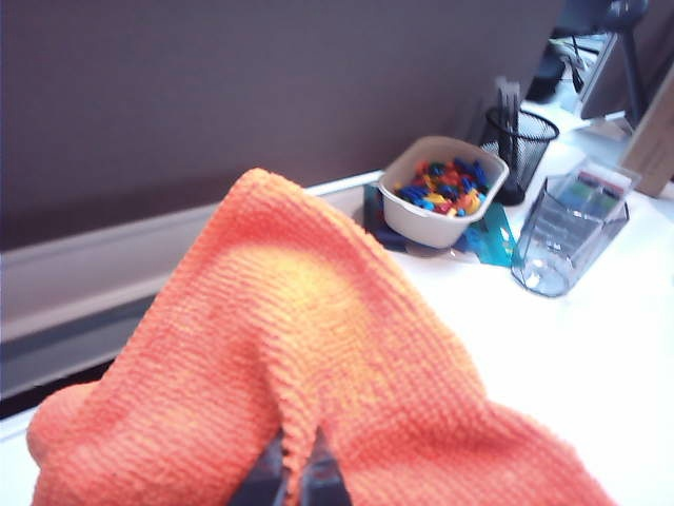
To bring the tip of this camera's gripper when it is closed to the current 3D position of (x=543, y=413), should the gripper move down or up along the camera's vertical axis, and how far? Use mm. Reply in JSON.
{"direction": "down", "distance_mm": 84}

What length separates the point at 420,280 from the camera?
1.540 ft

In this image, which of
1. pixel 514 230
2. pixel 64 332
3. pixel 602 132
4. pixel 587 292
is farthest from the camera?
pixel 602 132

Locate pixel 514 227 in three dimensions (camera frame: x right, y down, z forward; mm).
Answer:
(201, -32, 572)

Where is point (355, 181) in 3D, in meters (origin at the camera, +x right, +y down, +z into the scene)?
(0.011, -0.087, 0.573)

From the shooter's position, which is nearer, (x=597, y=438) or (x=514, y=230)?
(x=597, y=438)

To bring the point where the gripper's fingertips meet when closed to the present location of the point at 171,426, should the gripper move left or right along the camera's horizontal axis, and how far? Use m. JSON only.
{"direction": "left", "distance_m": 0.030}

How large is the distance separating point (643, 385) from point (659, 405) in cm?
2.0

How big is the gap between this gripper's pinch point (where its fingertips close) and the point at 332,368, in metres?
0.025

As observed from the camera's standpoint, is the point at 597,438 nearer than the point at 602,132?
Yes

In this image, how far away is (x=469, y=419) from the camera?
0.365ft

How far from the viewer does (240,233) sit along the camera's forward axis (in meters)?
0.126

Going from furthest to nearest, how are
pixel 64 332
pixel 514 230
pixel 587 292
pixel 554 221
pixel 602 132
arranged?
pixel 602 132, pixel 514 230, pixel 587 292, pixel 554 221, pixel 64 332

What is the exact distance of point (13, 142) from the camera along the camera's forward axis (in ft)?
1.065

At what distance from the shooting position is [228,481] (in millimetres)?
105

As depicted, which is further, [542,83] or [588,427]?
[542,83]

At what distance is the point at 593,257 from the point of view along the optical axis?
0.452 metres

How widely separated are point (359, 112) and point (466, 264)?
19.5 centimetres

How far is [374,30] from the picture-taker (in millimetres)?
450

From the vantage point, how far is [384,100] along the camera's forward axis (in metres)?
0.516

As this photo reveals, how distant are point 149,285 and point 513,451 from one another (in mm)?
364

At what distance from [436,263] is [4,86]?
0.383m

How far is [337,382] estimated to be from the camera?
0.116 meters

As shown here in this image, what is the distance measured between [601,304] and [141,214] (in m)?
0.450

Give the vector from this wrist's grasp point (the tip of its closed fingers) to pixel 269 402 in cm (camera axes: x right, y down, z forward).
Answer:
(-0.9, -0.4, 1.6)

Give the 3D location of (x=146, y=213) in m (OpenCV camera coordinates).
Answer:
(-0.175, -0.036, 0.421)

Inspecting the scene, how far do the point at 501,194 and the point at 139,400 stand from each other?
1.828 ft
